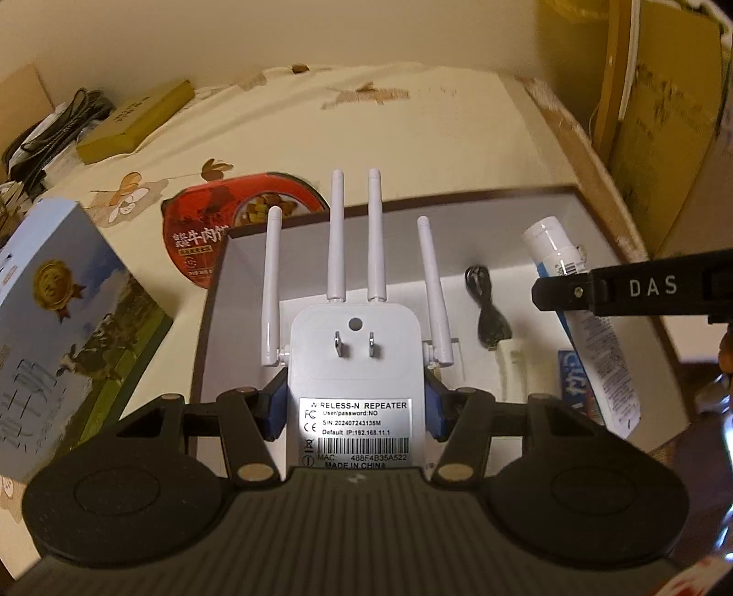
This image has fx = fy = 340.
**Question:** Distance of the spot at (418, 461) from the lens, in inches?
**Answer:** 4.5 in

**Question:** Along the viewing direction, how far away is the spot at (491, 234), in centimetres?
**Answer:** 32.1 cm

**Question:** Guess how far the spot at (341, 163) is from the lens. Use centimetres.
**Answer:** 54.6 cm

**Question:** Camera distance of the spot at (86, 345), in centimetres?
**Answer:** 26.6 cm

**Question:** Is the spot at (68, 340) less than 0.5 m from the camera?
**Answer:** Yes

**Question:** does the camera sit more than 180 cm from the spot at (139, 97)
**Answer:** No

